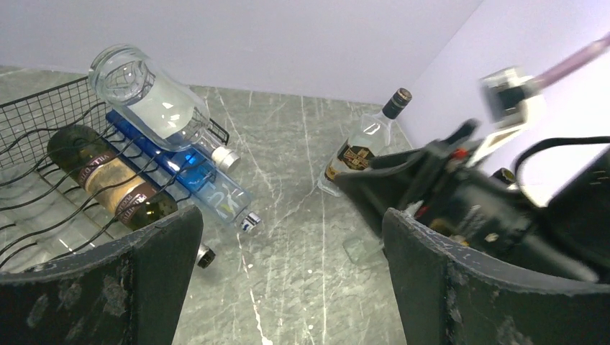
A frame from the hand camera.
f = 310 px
The blue bottle located at <212, 187> is the destination. Which way should the dark wine bottle located at <79, 150> be pushed: left or right? Answer in JSON.
Answer: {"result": "right"}
Quick check: if the gripper pushes 0.48 m straight ahead, do the fingertips go beyond the blue bottle located at <212, 187>? Answer in JSON.
Answer: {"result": true}
